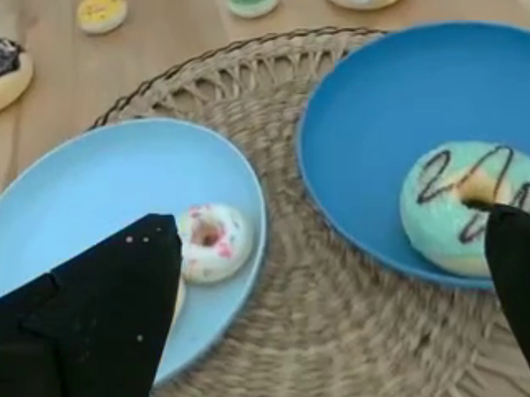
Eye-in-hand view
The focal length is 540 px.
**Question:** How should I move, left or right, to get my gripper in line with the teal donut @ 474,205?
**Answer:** Right.

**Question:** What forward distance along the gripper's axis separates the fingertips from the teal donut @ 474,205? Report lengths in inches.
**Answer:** Approx. 5.8 inches.

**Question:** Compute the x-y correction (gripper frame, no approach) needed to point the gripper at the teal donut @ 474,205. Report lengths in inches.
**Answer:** Right by 3.4 inches and down by 2.9 inches.

